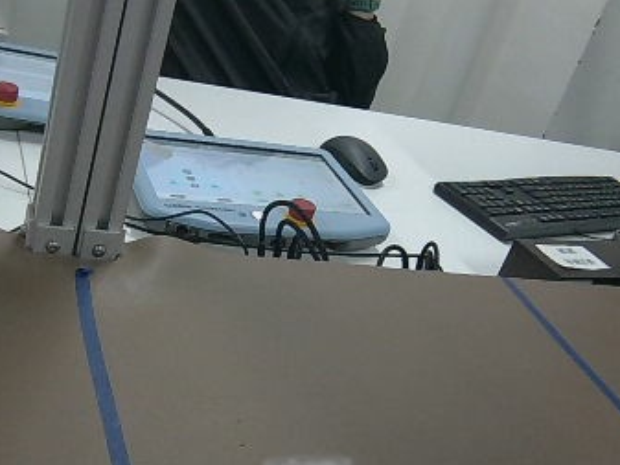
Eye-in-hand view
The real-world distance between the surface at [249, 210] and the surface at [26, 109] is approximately 0.30 metres.
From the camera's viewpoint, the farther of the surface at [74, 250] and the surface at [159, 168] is the surface at [159, 168].
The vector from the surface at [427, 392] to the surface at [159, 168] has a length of 0.48 metres.
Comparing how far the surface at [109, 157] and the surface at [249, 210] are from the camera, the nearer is the surface at [109, 157].
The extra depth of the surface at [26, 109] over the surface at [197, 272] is 0.35 metres.
